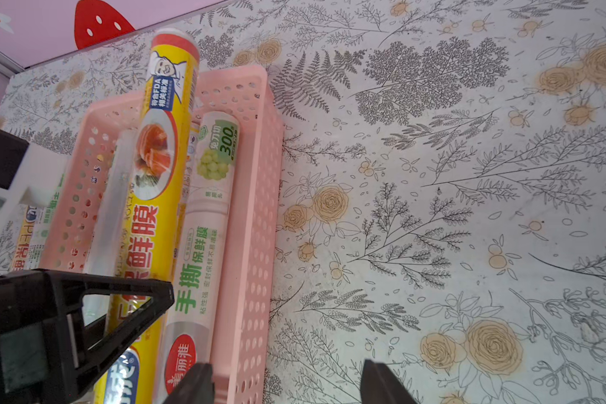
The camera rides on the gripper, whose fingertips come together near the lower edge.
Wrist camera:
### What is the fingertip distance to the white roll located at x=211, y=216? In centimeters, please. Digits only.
23.5

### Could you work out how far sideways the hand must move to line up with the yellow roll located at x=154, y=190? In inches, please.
left by 4.2

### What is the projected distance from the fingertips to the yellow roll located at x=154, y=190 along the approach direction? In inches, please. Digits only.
6.1

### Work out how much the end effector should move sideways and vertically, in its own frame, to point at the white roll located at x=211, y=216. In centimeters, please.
left by 8.0, down by 4.7

